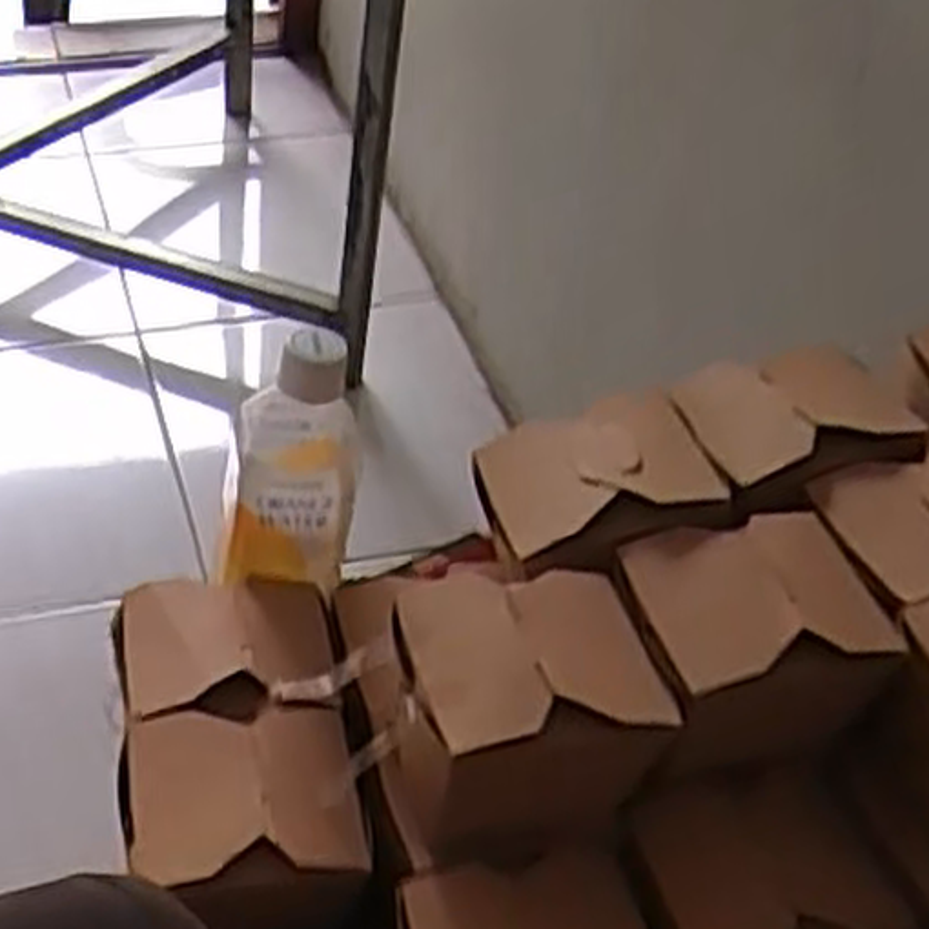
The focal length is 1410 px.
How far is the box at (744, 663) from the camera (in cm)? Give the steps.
Opposite edges: (656, 656), (888, 616)
Real size ≈ 10.2 cm
Size in the image = √((888 − 656)² + (656 − 616)²) = 235 px
Distance = focal length × real size / size in the image = 1410 × 10.2 / 235 = 61.2 cm
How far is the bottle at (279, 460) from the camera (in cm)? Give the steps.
Opposite edges: (311, 327), (277, 580)
Real size ≈ 12.5 cm
Size in the image = √((311 − 277)² + (580 − 327)²) = 255 px
Distance = focal length × real size / size in the image = 1410 × 12.5 / 255 = 69.1 cm
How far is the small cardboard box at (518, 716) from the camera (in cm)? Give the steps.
Opposite edges: (400, 735), (675, 733)
Real size ≈ 11.6 cm
Size in the image = √((675 − 400)² + (735 − 733)²) = 275 px
Distance = focal length × real size / size in the image = 1410 × 11.6 / 275 = 59.5 cm
